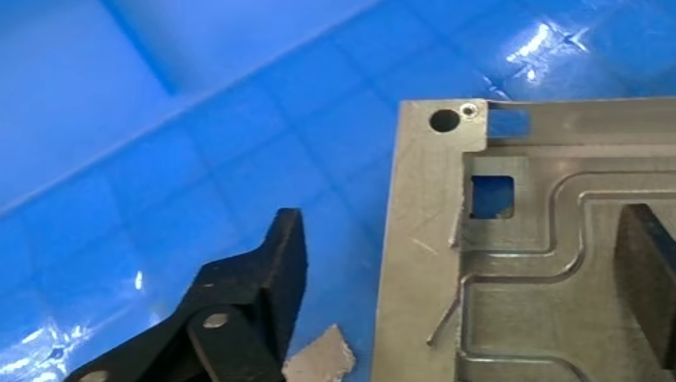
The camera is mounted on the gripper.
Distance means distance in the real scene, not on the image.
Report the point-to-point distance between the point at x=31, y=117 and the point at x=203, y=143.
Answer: 6.1 centimetres
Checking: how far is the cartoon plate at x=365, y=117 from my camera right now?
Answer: No cartoon plate in view, so I can't say.
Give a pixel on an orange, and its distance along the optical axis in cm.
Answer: I can't see the orange here.
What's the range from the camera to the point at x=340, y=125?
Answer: 23.8 centimetres
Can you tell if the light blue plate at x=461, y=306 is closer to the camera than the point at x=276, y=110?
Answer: I'd need a view that shows the light blue plate, and this one doesn't.
